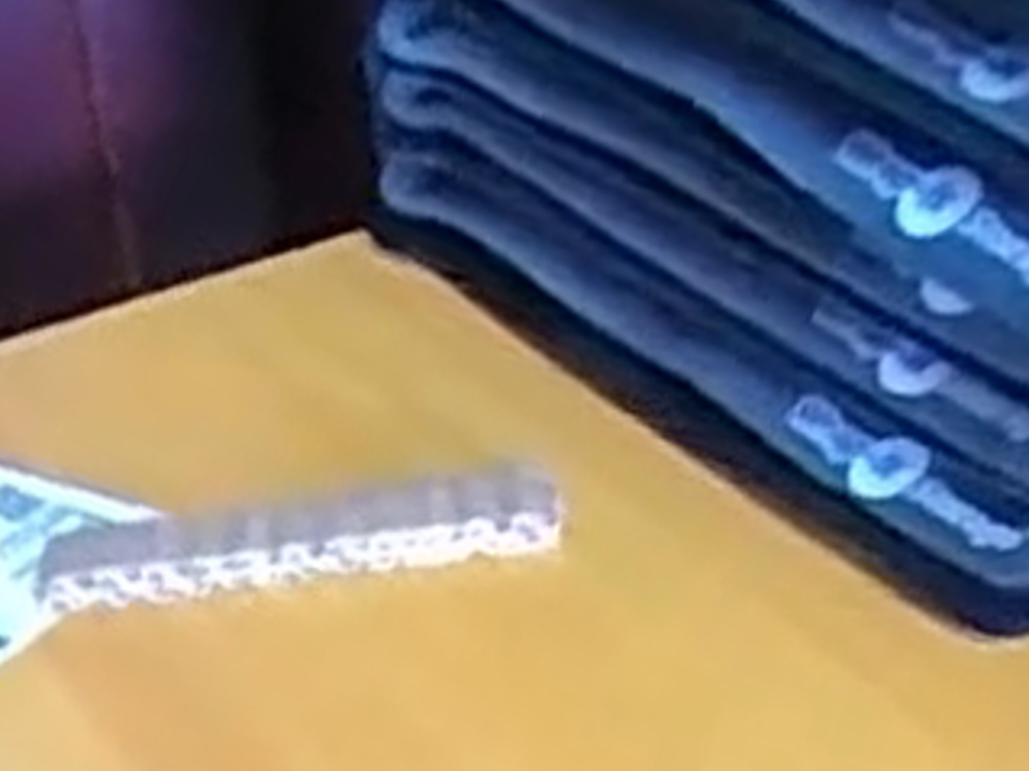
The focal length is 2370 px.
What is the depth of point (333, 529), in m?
0.39
